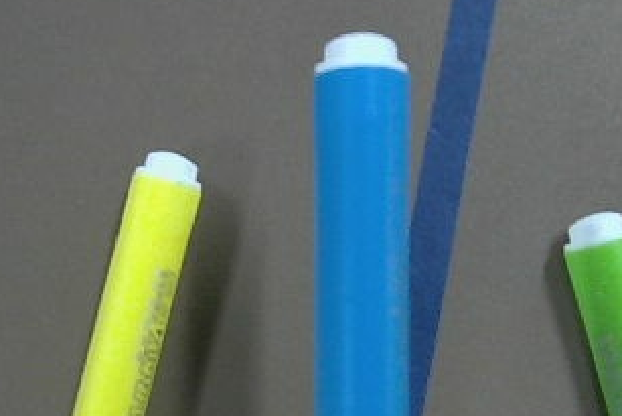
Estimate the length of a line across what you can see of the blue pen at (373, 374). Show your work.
True span ≈ 1.3 cm
Edges: (317, 374), (406, 374)
Apparent span = 406 - 317 = 89 px
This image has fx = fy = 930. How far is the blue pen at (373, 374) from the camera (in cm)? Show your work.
Distance = focal length · true span / apparent span = 930 · 1.3 / 89 = 13.6 cm
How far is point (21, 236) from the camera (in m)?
0.221
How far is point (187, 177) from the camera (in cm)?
20.9
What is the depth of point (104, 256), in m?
0.219
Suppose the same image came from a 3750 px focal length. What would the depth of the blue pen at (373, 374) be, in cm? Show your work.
Distance = focal length · true span / apparent span = 3750 · 1.3 / 89 = 54.8 cm
